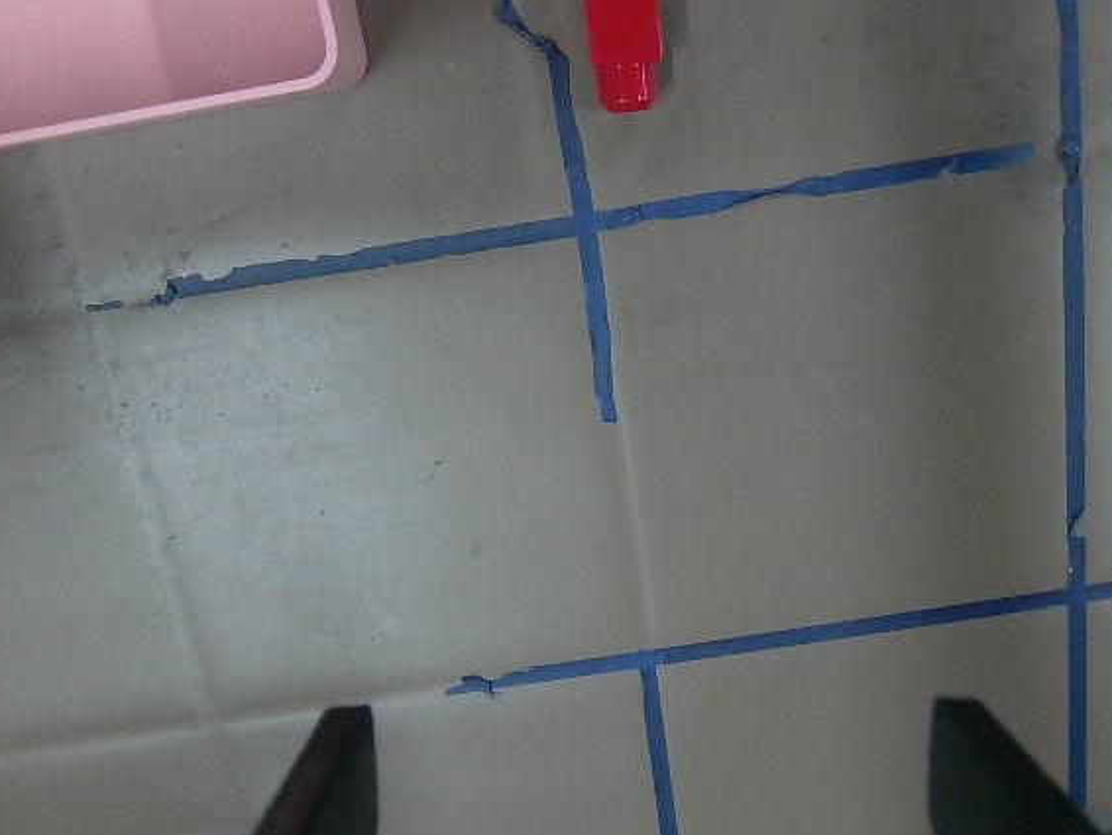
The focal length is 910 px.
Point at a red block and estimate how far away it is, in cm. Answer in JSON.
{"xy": [625, 38], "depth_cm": 40.1}
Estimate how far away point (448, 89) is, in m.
0.43
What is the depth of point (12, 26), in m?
0.42
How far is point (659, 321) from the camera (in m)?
0.46
